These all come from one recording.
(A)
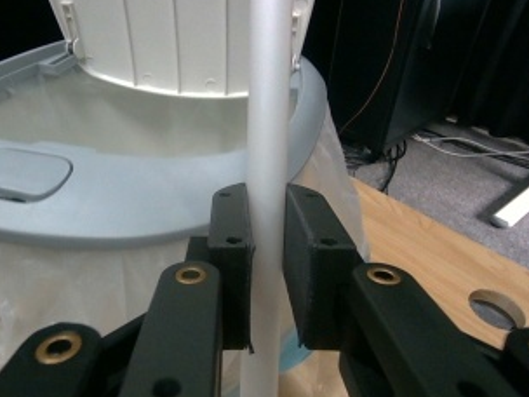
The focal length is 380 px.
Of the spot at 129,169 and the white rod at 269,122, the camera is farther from the spot at 129,169.
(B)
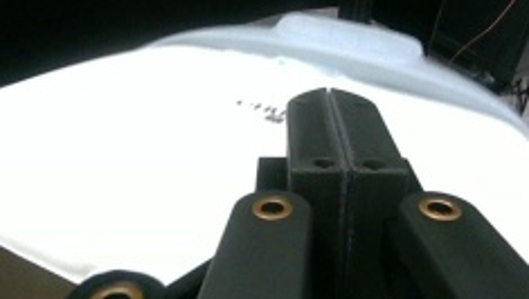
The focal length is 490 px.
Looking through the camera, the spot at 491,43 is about 1558 millimetres away.
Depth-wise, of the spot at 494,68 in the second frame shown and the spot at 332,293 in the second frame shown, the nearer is the spot at 332,293 in the second frame shown.
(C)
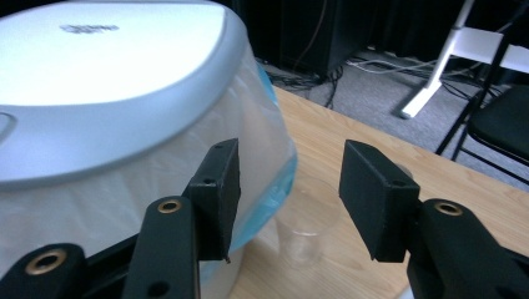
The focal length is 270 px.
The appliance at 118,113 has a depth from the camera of 113 millimetres.
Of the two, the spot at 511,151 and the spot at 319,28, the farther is the spot at 319,28.
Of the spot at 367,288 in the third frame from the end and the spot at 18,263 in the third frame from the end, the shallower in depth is the spot at 367,288 in the third frame from the end.
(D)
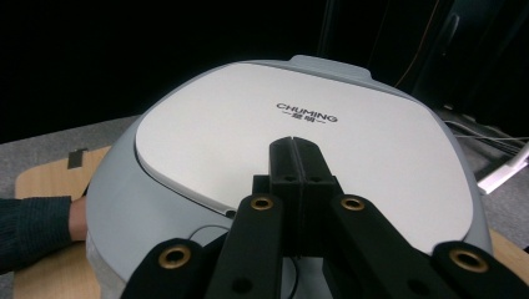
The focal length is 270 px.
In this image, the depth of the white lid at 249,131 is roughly 151 millimetres.
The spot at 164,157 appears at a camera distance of 129 millimetres.
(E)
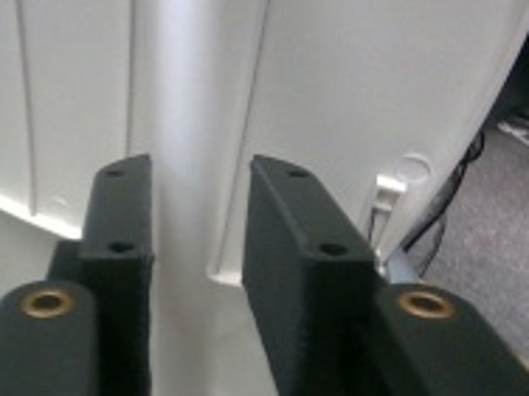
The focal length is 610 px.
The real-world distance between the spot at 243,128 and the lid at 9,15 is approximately 70 millimetres.
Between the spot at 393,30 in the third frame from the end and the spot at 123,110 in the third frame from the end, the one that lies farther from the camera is the spot at 393,30 in the third frame from the end.
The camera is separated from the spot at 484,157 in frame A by 1912 millimetres.
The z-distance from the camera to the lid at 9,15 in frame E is 154 millimetres.
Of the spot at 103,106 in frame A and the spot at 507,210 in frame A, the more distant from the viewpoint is the spot at 507,210 in frame A.
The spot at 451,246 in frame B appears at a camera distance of 64 millimetres.
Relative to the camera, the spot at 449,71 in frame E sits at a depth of 139 millimetres.
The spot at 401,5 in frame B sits 1666 millimetres from the camera.
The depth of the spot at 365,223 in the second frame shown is 81 millimetres.
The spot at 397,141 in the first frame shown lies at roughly 1840 millimetres from the camera.
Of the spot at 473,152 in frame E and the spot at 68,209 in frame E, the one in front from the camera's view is the spot at 68,209 in frame E.
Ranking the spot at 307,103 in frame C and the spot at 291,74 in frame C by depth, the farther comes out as the spot at 291,74 in frame C.
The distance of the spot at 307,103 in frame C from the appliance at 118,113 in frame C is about 479 millimetres.
